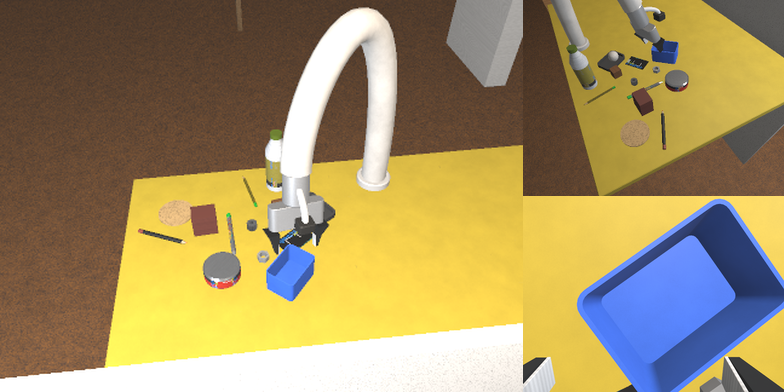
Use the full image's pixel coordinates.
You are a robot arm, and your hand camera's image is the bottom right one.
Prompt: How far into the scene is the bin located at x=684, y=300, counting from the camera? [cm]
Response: Maybe 15.6 cm.

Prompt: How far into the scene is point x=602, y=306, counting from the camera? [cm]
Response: Roughly 14.7 cm.

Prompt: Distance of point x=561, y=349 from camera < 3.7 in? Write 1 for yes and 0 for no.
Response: 0

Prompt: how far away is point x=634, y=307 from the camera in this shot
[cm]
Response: Looks like 15.3 cm.

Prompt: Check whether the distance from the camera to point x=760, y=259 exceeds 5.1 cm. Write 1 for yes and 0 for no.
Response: 1

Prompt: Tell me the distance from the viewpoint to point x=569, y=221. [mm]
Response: Close to 152 mm.

